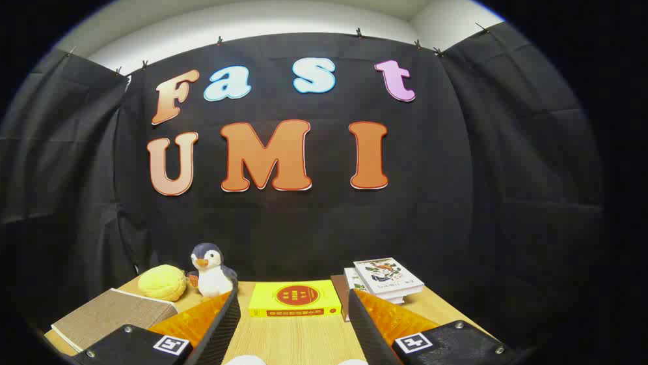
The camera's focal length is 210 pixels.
Query: the camera and the yellow bun-shaped toy near (163, 281) more than 30in apart? Return a boolean.
Result: false
Query: Give the depth of the yellow book near (295, 298) relative to the camera. [inches]
Result: 19.5
Query: What distance is the wooden table near (297, 347) from the camera at in inches?
Result: 12.7
Query: Distance from camera: which is greater, the point at (339, 77) or the penguin plush near (213, 270)?
Result: point at (339, 77)
Query: Report the depth value at the point at (217, 274). [inches]
Result: 20.0
